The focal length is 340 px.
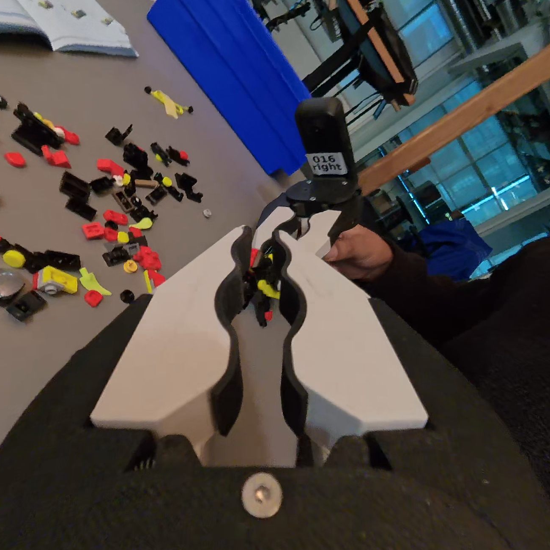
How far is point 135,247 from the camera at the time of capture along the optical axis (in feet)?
0.71

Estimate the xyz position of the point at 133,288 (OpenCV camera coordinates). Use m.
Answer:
(-0.086, 0.007, 0.206)

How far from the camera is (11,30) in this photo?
8.05 inches

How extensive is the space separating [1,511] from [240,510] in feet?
0.12

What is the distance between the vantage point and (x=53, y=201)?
18.8 centimetres

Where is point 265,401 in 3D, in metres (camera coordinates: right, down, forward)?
(-0.007, 0.093, 0.255)

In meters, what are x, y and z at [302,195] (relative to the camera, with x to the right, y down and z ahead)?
(0.028, -0.082, 0.346)

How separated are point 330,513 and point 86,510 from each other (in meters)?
0.04

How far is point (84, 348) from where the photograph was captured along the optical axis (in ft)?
0.26

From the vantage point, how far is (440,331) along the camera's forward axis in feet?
1.43

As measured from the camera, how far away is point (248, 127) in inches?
19.34

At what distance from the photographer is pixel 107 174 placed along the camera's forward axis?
0.23 m

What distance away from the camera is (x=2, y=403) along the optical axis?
129mm

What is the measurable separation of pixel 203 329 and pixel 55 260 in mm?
127

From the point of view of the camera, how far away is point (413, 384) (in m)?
0.07
